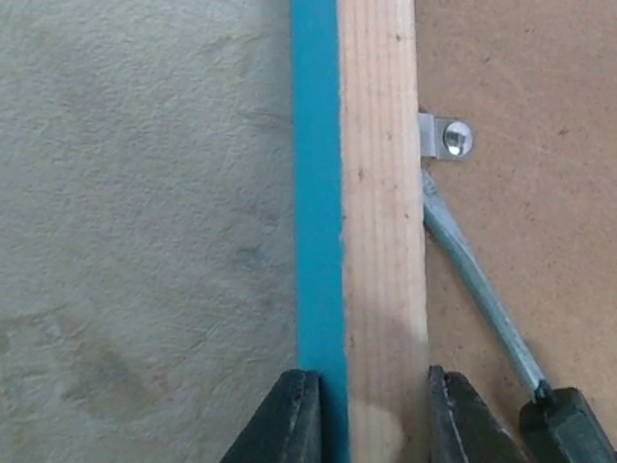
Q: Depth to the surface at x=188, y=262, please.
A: 9.9 centimetres
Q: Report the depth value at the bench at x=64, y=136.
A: 9.3 centimetres
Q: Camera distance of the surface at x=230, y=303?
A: 10.1 centimetres
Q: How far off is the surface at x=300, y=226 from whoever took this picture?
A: 10.2 centimetres
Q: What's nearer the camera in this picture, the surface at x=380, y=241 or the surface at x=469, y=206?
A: the surface at x=380, y=241
